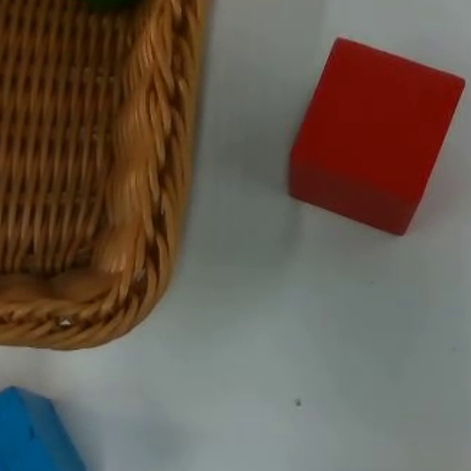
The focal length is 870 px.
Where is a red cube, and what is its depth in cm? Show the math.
Position in the image: (380, 113)
Endpoints: (342, 214), (401, 57)
Apparent size = sqrt((401 - 342)**2 + (214 - 57)**2) = 168 px
True size ~ 6.2 cm
Distance = focal length * true size / apparent size = 870 * 6.2 / 168 = 32.1 cm
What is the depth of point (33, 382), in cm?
34.7
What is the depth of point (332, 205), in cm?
34.6
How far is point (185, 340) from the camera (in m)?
0.347
